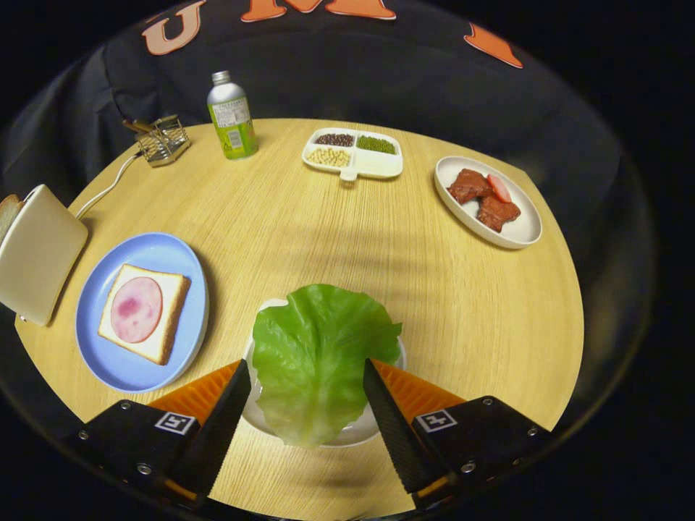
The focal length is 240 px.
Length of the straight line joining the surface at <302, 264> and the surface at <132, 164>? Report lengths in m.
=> 0.580 m
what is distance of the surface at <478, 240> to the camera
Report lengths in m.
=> 0.288 m
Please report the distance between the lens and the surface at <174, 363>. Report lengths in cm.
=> 16.1 cm
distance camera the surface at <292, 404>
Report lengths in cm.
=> 11.8 cm
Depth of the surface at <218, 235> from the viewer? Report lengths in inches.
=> 10.4 in
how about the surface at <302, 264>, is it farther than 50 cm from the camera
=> no
